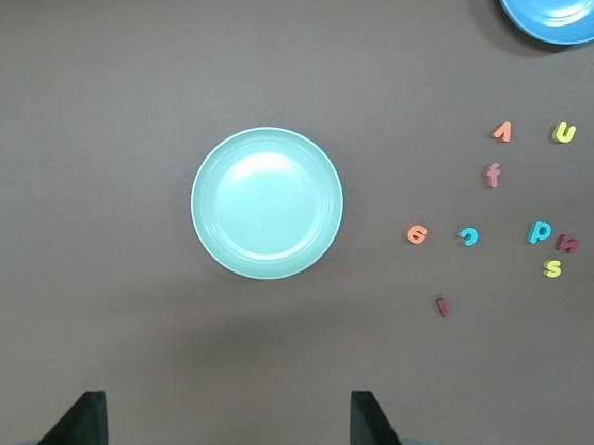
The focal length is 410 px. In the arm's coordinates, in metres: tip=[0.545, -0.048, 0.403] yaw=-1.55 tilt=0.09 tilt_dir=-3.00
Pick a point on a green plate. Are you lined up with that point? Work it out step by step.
Green plate: at (268, 192)
Spot straight below the gripper: (245, 239)
Gap right in the picture: about 0.032 m
Gap up in the picture: about 0.062 m
Picture right, in the arm's axes = (cos(yaw), sin(yaw)) = (cos(-1.55), sin(-1.55)) = (0.021, -1.000)
Picture up, in the arm's axes = (-sin(yaw), cos(yaw)) = (1.000, 0.021)
Move = gap right * picture right + gap up * picture up = 0.032 * (0.021, -1.000) + 0.062 * (1.000, 0.021) = (0.063, -0.031) m
New position = tip + move = (0.545, -0.048) + (0.063, -0.031) = (0.608, -0.079) m
Length of the move = sqrt(0.063^2 + (-0.031)^2) = 0.070 m
Lined up (within 0.02 m)? 0.070 >= 0.02, so no
